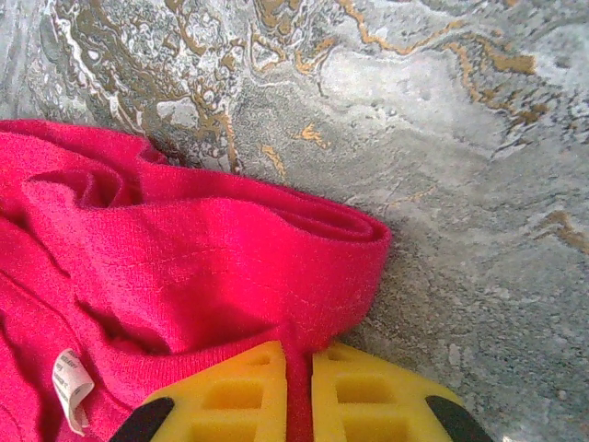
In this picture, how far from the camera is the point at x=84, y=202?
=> Around 94 mm.
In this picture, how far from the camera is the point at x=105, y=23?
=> Around 110 mm.
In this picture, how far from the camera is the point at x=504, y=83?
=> Around 63 mm.
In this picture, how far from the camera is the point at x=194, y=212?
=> Around 85 mm.
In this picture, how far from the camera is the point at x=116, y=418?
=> Around 110 mm.
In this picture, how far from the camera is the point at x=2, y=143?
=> Around 117 mm.
